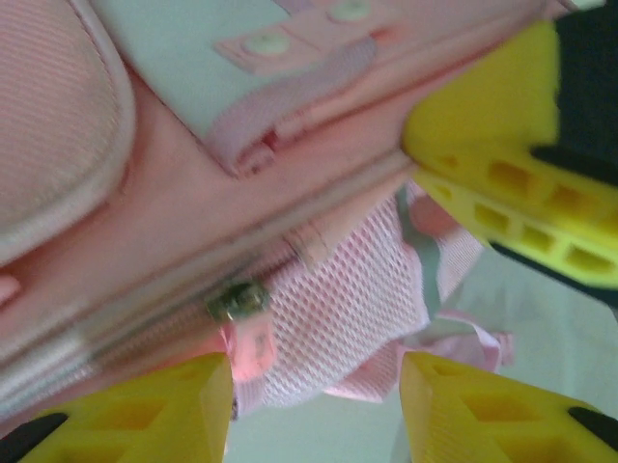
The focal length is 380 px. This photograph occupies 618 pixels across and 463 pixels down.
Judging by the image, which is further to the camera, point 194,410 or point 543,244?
point 543,244

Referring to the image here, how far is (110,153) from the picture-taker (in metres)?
0.102

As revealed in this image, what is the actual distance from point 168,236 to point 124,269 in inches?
0.52

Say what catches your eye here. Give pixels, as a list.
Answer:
- pink mesh pocket (348, 309)

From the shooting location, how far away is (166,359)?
0.320 ft

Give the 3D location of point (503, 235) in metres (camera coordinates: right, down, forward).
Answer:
(0.051, 0.001, 0.100)

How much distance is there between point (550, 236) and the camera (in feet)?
0.279

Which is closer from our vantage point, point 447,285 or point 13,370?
point 13,370

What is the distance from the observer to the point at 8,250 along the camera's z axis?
0.086 meters

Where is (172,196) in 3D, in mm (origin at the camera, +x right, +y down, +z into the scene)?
(-38, -10, 105)

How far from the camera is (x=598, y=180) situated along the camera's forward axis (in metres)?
0.068

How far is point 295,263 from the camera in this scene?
4.29 inches

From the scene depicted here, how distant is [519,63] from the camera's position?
8.5 cm

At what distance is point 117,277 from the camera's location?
9.2 centimetres

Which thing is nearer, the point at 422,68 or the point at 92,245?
the point at 92,245

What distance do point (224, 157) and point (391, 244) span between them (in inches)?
2.59

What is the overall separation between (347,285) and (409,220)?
0.114 feet
